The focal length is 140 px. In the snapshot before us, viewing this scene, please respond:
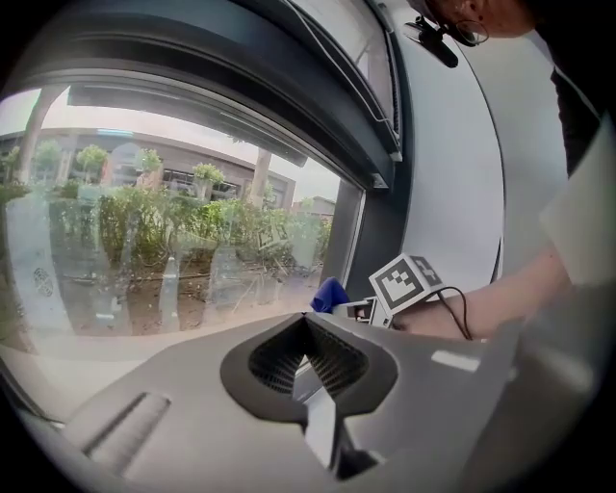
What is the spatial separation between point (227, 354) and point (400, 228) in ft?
1.35

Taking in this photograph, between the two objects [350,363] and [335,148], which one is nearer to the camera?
[350,363]

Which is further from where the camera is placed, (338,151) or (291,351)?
(338,151)

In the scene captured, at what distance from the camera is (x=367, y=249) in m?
0.39

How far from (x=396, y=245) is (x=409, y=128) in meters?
0.34

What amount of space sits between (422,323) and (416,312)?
1.9 centimetres

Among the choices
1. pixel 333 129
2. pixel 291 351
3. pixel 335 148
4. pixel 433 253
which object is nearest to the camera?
pixel 291 351

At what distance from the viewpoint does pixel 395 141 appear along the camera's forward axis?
25.0 cm

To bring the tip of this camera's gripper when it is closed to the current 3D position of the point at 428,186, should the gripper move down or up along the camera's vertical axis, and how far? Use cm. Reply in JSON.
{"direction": "up", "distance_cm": 20.7}

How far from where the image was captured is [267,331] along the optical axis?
0.08 m

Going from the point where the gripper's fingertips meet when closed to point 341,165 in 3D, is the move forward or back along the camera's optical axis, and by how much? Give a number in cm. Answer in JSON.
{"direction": "forward", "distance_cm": 15.9}

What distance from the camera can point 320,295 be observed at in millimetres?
276

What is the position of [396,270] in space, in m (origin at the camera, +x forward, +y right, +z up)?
(0.182, 0.125, -0.035)

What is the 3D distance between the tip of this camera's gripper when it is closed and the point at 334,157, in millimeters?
256

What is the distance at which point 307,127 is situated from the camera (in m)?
0.17

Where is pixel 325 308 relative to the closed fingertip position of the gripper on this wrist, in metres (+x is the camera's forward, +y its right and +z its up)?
(0.164, 0.032, -0.073)

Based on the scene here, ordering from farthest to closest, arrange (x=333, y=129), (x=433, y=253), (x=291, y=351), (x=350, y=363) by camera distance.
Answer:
(x=433, y=253)
(x=333, y=129)
(x=291, y=351)
(x=350, y=363)

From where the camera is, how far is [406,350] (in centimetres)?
5.1

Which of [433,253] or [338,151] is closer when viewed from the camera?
[338,151]

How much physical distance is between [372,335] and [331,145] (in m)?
0.26

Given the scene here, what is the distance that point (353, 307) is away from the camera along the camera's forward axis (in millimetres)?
233

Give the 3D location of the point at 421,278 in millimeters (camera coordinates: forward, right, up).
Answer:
(152, 145, -42)

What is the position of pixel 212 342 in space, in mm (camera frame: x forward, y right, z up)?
(60, -49, -51)

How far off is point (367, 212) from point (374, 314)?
283 millimetres

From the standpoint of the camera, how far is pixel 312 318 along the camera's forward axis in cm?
9.7

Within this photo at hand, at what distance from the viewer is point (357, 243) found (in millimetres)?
404

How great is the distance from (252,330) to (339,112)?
0.790 ft
